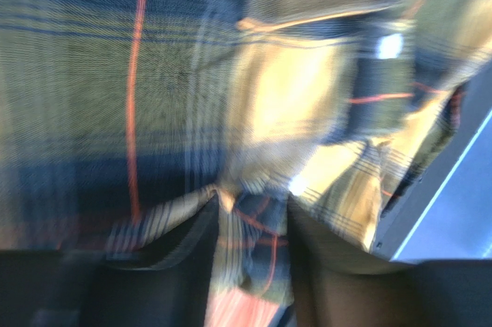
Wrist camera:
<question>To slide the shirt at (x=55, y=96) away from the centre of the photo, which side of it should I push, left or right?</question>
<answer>right</answer>
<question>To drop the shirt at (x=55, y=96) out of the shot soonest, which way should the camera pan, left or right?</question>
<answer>right</answer>
